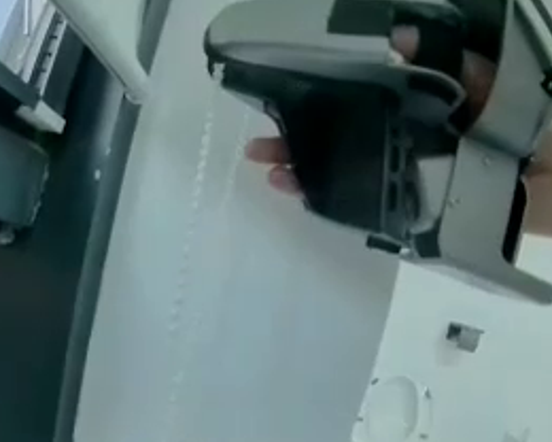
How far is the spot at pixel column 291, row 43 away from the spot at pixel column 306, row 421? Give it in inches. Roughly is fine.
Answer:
roughly 10 inches
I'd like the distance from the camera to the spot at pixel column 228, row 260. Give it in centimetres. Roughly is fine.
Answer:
roughly 25 centimetres
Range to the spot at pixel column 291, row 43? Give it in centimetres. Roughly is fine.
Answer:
roughly 13 centimetres
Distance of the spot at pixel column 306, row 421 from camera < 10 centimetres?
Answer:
no
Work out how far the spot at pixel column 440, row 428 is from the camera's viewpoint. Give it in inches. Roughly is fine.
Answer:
roughly 64 inches
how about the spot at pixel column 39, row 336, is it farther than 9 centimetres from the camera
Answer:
yes
